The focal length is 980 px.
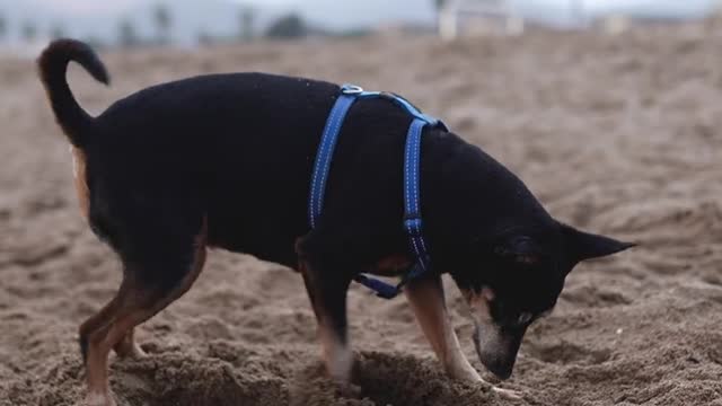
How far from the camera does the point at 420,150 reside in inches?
151

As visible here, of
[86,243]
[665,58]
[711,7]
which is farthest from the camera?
[711,7]

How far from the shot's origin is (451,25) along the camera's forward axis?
25781 mm

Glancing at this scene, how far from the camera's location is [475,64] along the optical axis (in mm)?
14961

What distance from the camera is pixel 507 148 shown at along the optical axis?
10.1 m

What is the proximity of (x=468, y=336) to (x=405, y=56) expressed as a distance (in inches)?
470

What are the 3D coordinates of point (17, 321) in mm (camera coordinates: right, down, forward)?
(-1878, 651, 5379)

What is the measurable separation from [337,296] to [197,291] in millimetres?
2490

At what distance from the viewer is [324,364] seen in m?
4.23

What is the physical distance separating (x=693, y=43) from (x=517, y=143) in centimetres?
487

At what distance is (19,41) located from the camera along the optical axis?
50375mm

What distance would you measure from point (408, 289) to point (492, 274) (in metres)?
0.61

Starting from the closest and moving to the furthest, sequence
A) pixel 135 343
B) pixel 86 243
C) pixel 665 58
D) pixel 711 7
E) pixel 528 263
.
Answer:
pixel 528 263 → pixel 135 343 → pixel 86 243 → pixel 665 58 → pixel 711 7

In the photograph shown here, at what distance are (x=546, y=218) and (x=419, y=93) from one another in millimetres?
10147

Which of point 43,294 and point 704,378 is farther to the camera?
point 43,294

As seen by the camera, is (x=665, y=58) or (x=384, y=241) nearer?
(x=384, y=241)

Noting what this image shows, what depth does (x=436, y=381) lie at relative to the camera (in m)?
4.15

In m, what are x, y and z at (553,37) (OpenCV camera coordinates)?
(3.28, -2.82, 16.78)

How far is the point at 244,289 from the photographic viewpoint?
20.1ft

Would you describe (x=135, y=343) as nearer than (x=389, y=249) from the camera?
No

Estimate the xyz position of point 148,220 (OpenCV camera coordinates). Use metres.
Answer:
(-0.83, 0.07, 3.84)

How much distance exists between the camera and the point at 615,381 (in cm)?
423

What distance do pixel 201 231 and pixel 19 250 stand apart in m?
3.98
